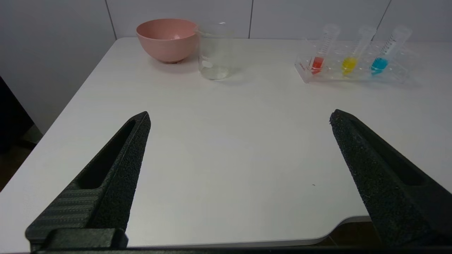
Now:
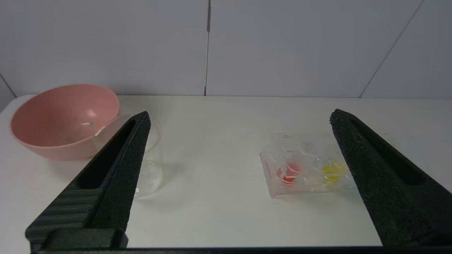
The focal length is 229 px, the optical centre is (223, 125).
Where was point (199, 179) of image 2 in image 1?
[253, 74]
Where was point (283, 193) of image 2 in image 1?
[314, 81]
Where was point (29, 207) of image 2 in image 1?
[147, 83]
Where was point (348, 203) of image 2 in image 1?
[363, 88]
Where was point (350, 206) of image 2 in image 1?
[364, 89]
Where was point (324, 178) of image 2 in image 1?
[344, 70]
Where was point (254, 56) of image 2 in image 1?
[287, 0]
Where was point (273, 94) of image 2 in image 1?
[302, 35]
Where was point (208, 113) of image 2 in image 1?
[254, 45]
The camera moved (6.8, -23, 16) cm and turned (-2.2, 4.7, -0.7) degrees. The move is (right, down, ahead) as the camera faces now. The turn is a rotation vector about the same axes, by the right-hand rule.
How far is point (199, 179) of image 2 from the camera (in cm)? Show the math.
Match in image 1: (253, 74)
Lens distortion: small
With the camera's turn undone = (253, 74) rotated by (2.2, -4.7, 0.7) degrees = (235, 65)
Disparity in y = 65 - 179 = -114 px
Pixels from centre = 65 - 125 = -60 px
Depth = (focal length × move down - pixels from centre × move ahead) / disparity = (229 × (-23) - (-60) × 16) / (-114) = (-5267 - (-960)) / (-114) = -4307 / (-114) = 37.8 cm
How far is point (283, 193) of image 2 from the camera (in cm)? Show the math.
Match in image 1: (314, 81)
Lens distortion: small
With the camera's turn undone = (314, 81) rotated by (2.2, -4.7, 0.7) degrees = (294, 74)
Disparity in y = 74 - 193 = -119 px
Pixels from centre = 74 - 125 = -51 px
Depth = (focal length × move down - pixels from centre × move ahead) / disparity = (229 × (-23) - (-51) × 16) / (-119) = (-5267 - (-816)) / (-119) = -4451 / (-119) = 37.4 cm
